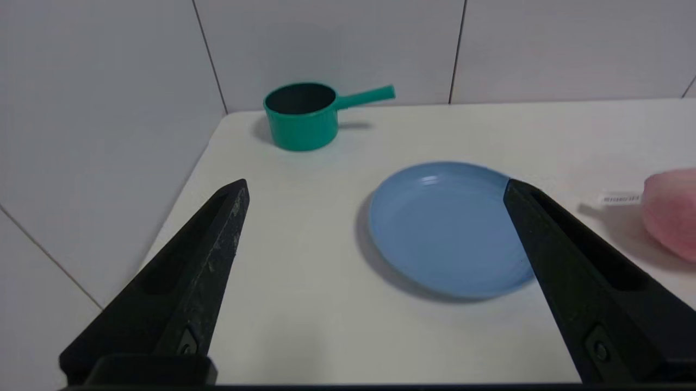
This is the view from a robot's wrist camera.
> Distance from camera to the point at x=434, y=109 minus distance to the point at x=45, y=209: what is it?
A. 9.8 cm
B. 18.0 cm
C. 5.4 cm
D. 33.0 cm
D. 33.0 cm
> From the point at x=603, y=295, how far is the point at x=386, y=113?
A. 55.1 cm
B. 92.4 cm
A. 55.1 cm
> what depth is the point at x=221, y=364 at
A. 29.9 cm
B. 14.7 cm
A. 29.9 cm
